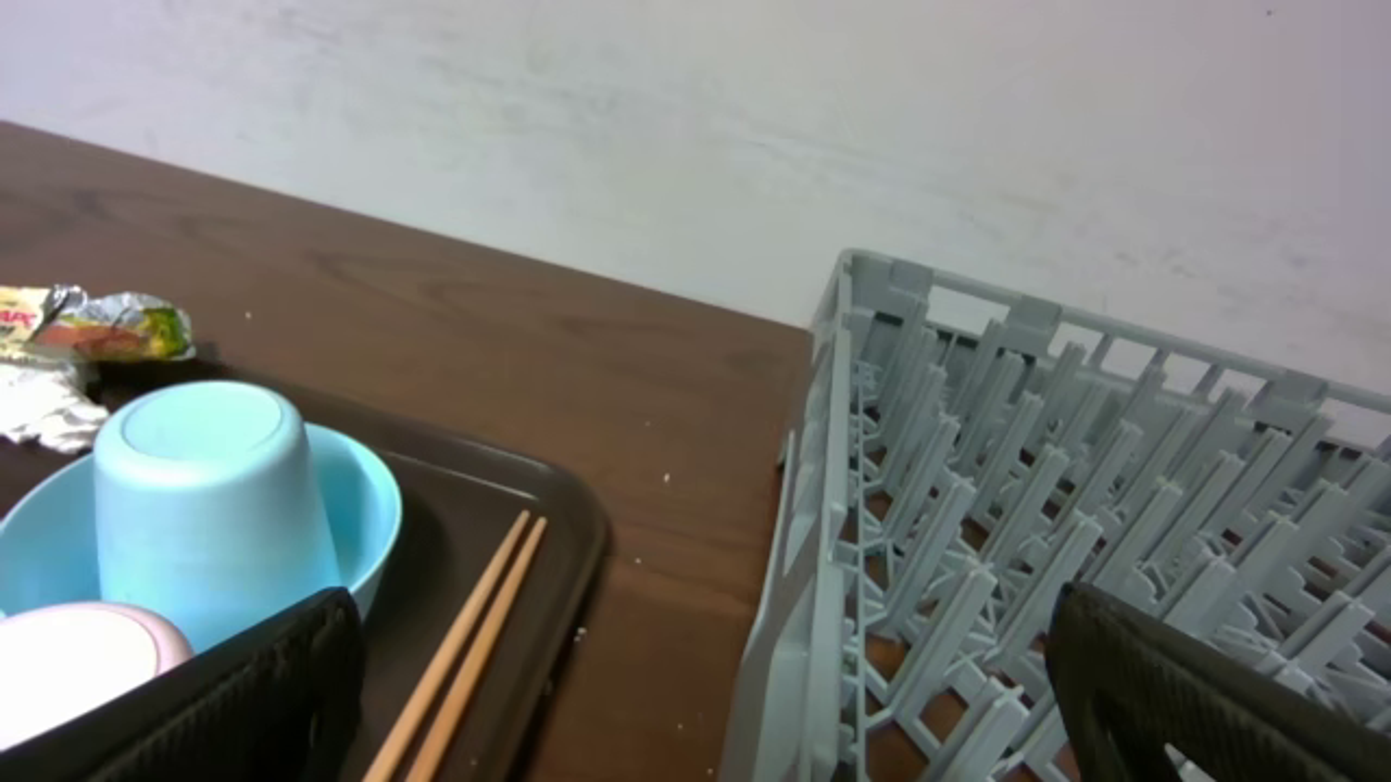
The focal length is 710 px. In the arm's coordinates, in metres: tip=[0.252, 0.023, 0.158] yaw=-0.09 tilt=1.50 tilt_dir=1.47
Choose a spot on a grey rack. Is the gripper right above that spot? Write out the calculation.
Grey rack: at (1022, 546)
Where the gripper would land: below the picture
Gap right in the picture ≈ 0.199 m
Gap up in the picture ≈ 0.213 m
Picture right, in the arm's axes = (cos(yaw), sin(yaw)) = (cos(-0.09), sin(-0.09)) = (0.996, -0.090)
Picture up, in the arm's axes = (-sin(yaw), cos(yaw)) = (0.090, 0.996)
Move = gap right * picture right + gap up * picture up = 0.199 * (0.996, -0.090) + 0.213 * (0.090, 0.996) = (0.217, 0.194) m
Target = tip + move = (0.252, 0.023) + (0.217, 0.194) = (0.469, 0.217) m
Length of the move = sqrt(0.217^2 + 0.194^2) = 0.291 m
Lined up (within 0.02 m)? 0.291 >= 0.02, so no
